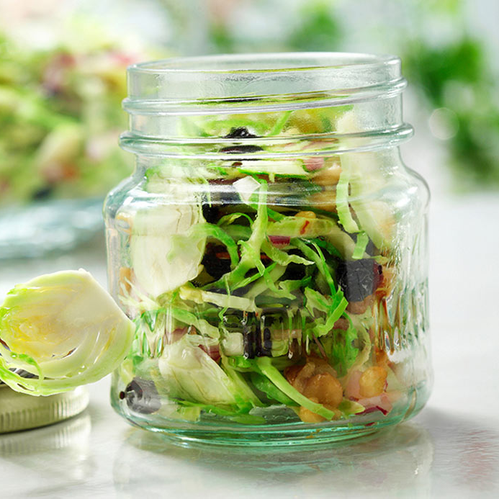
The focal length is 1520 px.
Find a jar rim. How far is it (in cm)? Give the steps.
Pixel: (265, 63)
Endpoints: (127, 69), (398, 58)
Size in pixels = √((398 - 127)² + (69 - 58)²) = 271 px
Real size ≈ 7.3 cm
Distance = focal length · real size / size in pixels = 1520 · 7.3 / 271 = 40.9 cm
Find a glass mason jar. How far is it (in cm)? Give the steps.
Pixel: (271, 250)
Endpoints: (262, 56), (276, 442)
Size in pixels = √((276 - 262)² + (442 - 56)²) = 386 px
Real size ≈ 9.1 cm
Distance = focal length · real size / size in pixels = 1520 · 9.1 / 386 = 35.8 cm
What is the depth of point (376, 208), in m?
0.357
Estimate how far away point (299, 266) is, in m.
0.348
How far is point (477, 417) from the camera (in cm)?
39.1
